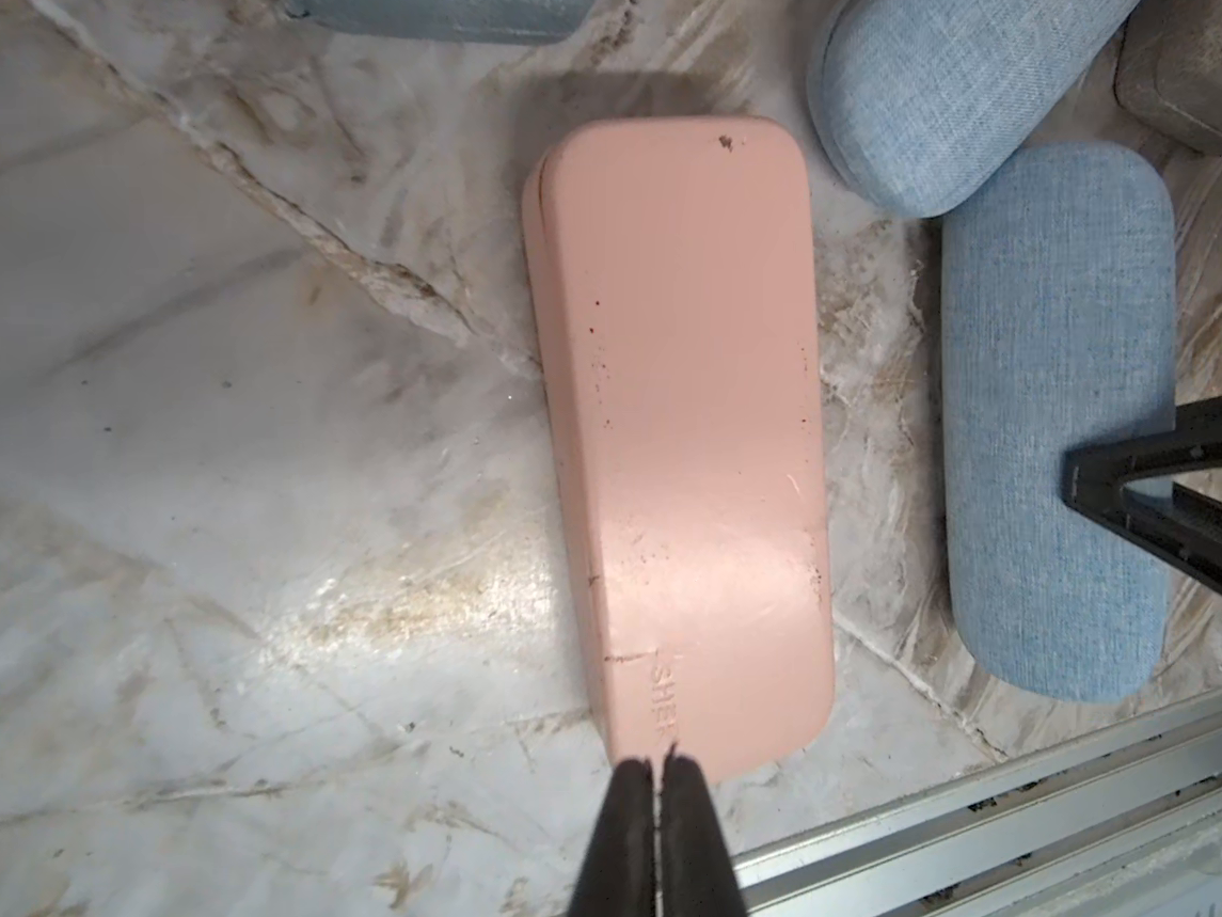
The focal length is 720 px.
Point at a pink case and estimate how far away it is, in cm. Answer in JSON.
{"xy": [671, 270], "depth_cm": 16.8}
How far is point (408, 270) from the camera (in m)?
0.175
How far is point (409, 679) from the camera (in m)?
0.188
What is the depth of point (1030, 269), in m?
0.206
